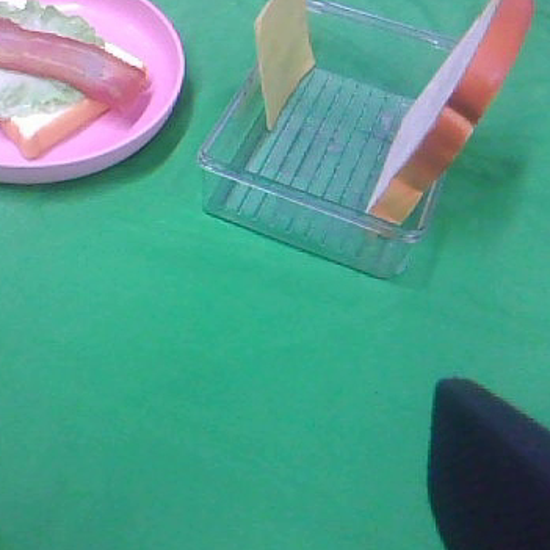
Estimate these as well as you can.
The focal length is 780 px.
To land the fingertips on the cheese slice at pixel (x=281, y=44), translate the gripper 77 millimetres to the right, 8 millimetres up and 425 millimetres forward.
